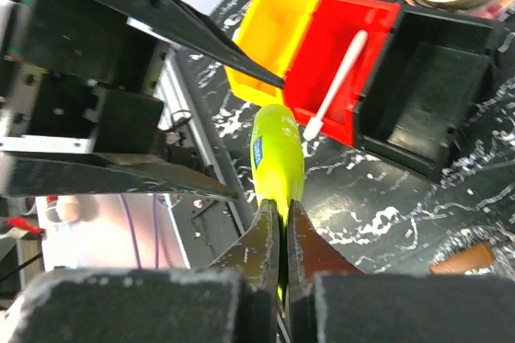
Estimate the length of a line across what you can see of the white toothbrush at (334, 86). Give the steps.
Real size ~ 18.4 cm
Edges: (307, 140), (363, 30)
Apparent size = sqrt((363 - 307)**2 + (140 - 30)**2) = 123 px
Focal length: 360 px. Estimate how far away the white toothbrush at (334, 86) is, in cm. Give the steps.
Depth = focal length * real size / apparent size = 360 * 18.4 / 123 = 53.9 cm
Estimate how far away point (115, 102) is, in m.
0.211
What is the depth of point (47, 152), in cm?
18.3
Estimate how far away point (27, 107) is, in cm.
17.5
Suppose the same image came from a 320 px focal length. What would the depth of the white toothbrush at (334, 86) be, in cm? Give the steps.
Depth = focal length * real size / apparent size = 320 * 18.4 / 123 = 47.9 cm
